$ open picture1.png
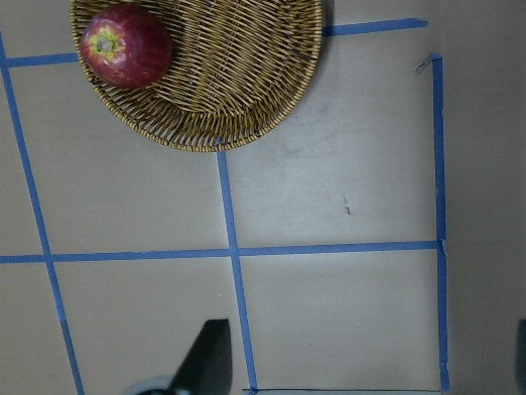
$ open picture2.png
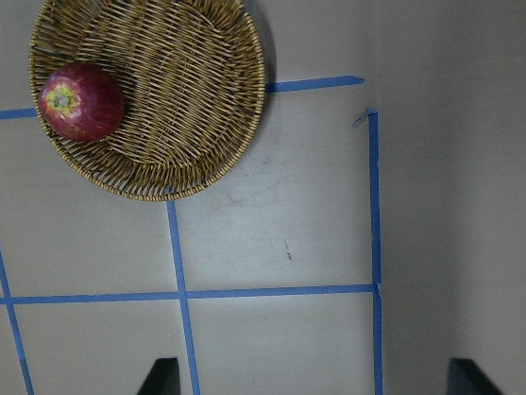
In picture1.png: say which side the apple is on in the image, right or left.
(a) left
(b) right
a
